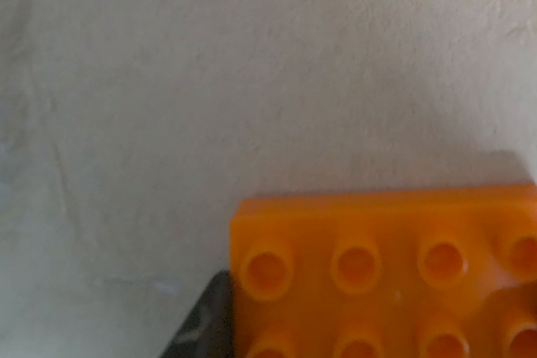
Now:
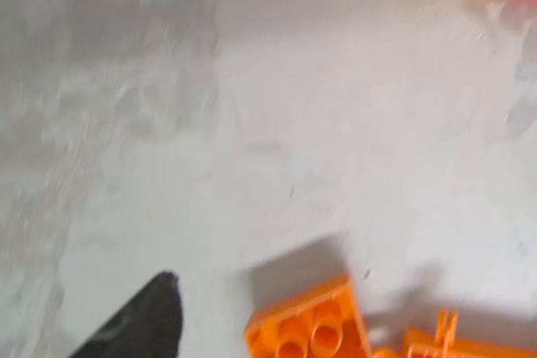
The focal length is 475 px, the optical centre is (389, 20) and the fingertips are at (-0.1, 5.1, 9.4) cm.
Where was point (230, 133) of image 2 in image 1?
[55, 246]
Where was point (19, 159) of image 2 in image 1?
out of view
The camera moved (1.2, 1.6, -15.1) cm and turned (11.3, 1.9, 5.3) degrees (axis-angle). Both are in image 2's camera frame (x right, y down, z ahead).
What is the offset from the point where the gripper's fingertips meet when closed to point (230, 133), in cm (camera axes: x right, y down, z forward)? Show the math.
In image 1: (55, 246)
Lens distortion: small
Corrected for the turn = (55, 246) rotated by (-11.3, -1.9, -5.3) degrees = (14, 421)
Shift in y = 421 - 133 = 288 px
Pixels from centre = 421 - 20 = 401 px
Depth = (focal length * move down - pixels from centre * move ahead) / shift = (475 * 1.6 - 401 * (-15.1)) / 288 = (760 - (-6055.1)) / 288 = 6815.1 / 288 = 23.7 cm
Right of the camera ≈ -7.9 cm
Down from the camera ≈ 5.3 cm
From the fingertips = (right, down, depth) - fingertips = (-7.9, 5.3, 23.7) - (-0.1, 5.1, 9.4) = (-7.8, 0.2, 14.3) cm
Is that point where the fingertips would close? no
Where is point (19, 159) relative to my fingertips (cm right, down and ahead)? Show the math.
In image 1: out of view, so can't triangulate
Estimated depth ≈ 22.6 cm
Right of the camera ≈ -17.6 cm
Down from the camera ≈ 6.2 cm
From the fingertips = (right, down, depth) - fingertips = (-17.6, 6.2, 22.6) - (-0.1, 5.1, 9.4) = (-17.5, 1.1, 13.2) cm
Is that point where the fingertips would close? no
